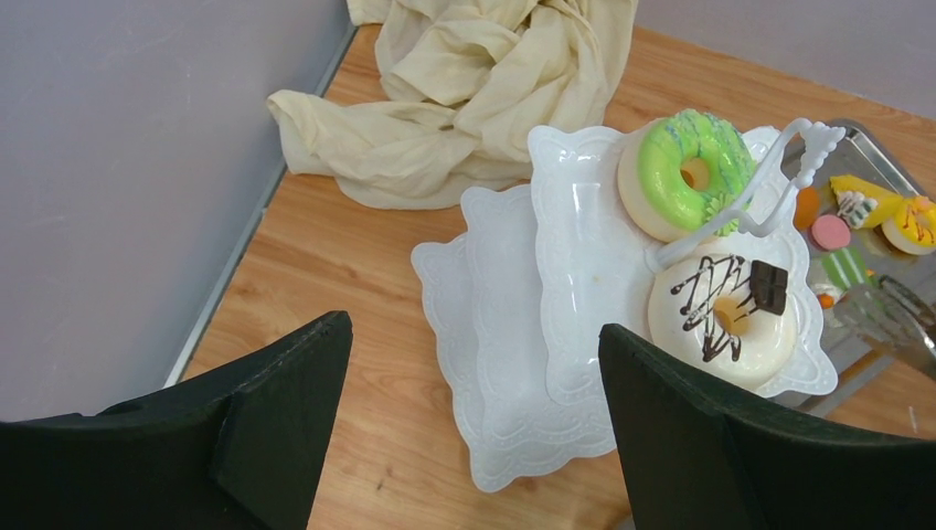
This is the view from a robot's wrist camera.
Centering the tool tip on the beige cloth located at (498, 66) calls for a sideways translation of 16 mm to the right.
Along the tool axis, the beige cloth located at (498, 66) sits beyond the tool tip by 386 mm.
